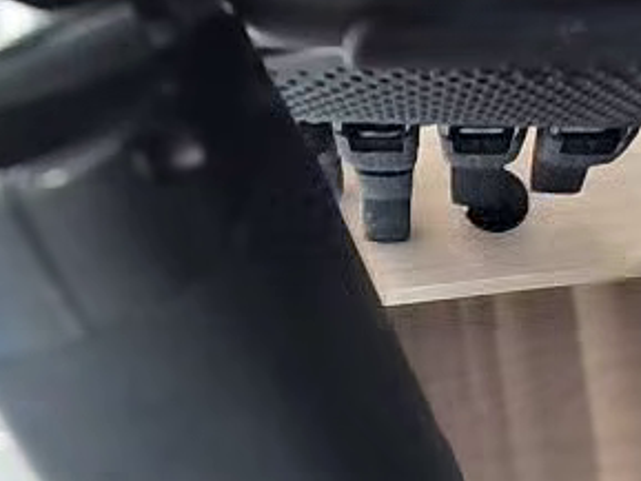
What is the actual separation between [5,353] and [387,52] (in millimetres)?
39

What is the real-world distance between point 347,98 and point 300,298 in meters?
0.03

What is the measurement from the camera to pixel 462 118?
0.08 m

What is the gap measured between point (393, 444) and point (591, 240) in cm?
11.7

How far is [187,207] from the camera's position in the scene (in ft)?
0.16

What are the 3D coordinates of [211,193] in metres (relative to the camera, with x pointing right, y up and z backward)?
(-0.007, 0.003, -0.048)

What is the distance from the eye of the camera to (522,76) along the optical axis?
66mm

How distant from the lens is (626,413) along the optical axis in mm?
597

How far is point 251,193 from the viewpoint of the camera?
0.165 ft

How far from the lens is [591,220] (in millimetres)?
159

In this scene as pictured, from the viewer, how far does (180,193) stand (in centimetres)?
4.7

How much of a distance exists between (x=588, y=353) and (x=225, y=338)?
0.62 metres

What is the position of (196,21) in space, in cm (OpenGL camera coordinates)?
(-0.8, 1.5, -5.0)

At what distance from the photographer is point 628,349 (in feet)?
1.99

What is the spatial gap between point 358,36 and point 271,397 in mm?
31

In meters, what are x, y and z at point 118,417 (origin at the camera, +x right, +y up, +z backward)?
(-0.014, -0.013, -0.050)

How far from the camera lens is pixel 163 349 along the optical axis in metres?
0.05
